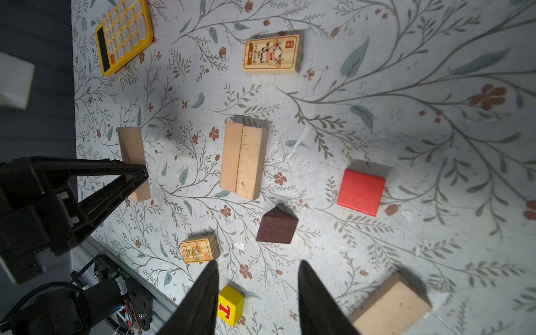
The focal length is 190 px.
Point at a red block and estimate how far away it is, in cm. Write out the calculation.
Position in the image: (361, 187)
Opposite edges: (356, 210), (365, 174)
Size in the image = √((365 - 356)² + (210 - 174)²) = 37 px
Physical size ≈ 2.9 cm
Depth = focal length · physical size / size in the image = 190 · 2.9 / 37 = 14.9 cm
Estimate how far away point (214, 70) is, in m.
0.239
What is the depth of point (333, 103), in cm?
17.3
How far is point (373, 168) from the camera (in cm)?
16.1
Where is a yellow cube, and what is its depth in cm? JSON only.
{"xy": [231, 298], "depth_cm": 23.4}
